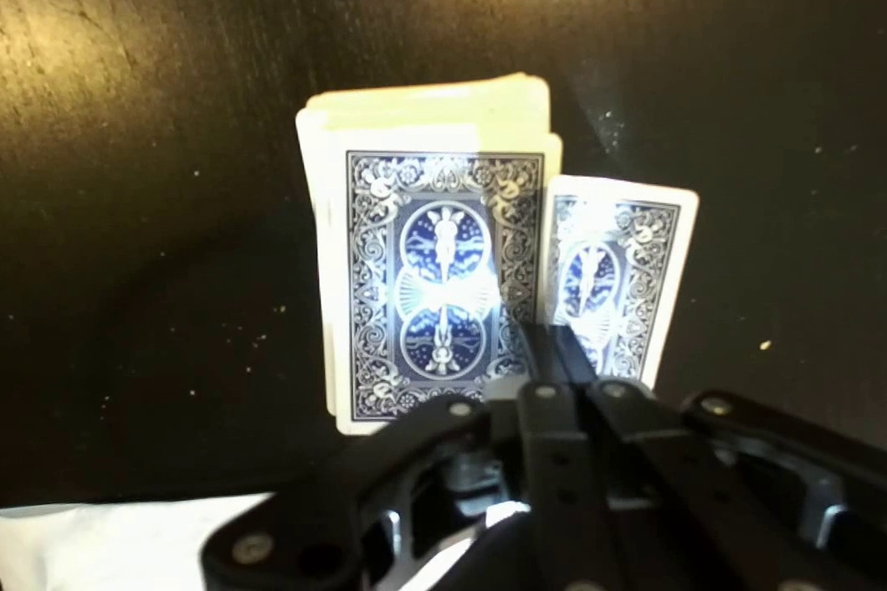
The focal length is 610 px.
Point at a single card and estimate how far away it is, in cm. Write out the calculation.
Pixel: (623, 265)
Opposite edges: (544, 265), (677, 290)
Size in pixels = sqrt((677 - 544)**2 + (290 - 265)**2) = 135 px
Physical size ~ 4.1 cm
Distance from the camera = focal length * physical size / size in pixels = 610 * 4.1 / 135 = 18.5 cm
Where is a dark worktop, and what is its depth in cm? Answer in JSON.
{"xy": [109, 365], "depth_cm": 18.5}
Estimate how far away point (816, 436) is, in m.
0.110
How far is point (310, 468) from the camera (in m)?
0.199
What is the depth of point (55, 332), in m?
0.181
